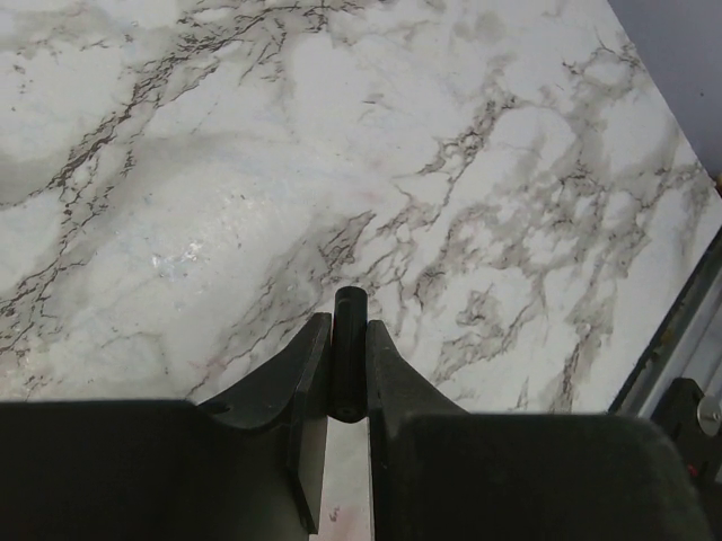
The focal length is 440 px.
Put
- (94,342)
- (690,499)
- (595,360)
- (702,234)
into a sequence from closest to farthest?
(690,499)
(94,342)
(595,360)
(702,234)

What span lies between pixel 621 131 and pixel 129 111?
1.126 feet

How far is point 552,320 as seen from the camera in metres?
0.29

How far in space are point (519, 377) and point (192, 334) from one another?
0.19 metres

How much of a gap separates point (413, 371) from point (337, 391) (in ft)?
0.11

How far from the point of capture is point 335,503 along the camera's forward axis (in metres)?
0.22

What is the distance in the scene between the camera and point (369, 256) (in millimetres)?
239

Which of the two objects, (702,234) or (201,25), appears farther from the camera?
(702,234)

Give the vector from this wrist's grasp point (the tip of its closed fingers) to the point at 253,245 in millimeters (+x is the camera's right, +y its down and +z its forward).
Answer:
(-47, -34, 64)

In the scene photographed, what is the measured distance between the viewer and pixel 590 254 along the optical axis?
0.31 metres

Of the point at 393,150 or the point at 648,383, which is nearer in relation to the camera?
the point at 393,150

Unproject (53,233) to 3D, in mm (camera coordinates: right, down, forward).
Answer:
(-128, -17, 180)

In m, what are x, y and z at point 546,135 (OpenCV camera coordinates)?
(0.128, -0.098, 0.308)

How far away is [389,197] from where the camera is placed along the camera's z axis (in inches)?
9.79

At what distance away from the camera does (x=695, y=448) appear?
32.3 centimetres

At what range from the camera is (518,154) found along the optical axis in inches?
11.58

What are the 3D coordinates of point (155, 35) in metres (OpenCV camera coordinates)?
(-0.098, -0.113, 0.206)

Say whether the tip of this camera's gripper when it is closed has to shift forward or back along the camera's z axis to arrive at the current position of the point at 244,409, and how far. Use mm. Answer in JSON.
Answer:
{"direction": "back", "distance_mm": 76}

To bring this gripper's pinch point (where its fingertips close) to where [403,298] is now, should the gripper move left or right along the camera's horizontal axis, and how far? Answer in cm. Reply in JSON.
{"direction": "right", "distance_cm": 2.8}

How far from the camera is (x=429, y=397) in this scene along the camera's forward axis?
0.08 meters

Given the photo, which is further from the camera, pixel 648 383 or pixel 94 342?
pixel 648 383

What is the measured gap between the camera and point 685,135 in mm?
386

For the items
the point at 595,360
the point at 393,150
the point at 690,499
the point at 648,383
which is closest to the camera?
the point at 690,499

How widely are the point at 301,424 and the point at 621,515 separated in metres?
0.06

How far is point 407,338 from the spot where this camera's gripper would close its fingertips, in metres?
0.10

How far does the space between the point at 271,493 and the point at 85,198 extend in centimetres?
17.6

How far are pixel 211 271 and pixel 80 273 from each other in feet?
0.17
